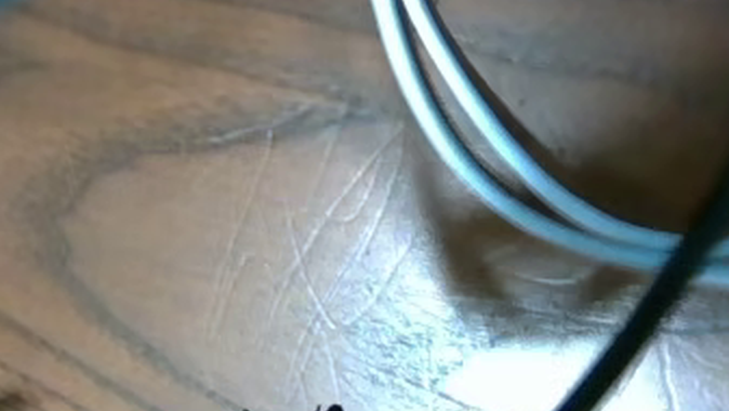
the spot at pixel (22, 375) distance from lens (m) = 0.181
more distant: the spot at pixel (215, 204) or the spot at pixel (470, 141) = spot at pixel (215, 204)
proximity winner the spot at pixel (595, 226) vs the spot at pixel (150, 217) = spot at pixel (595, 226)
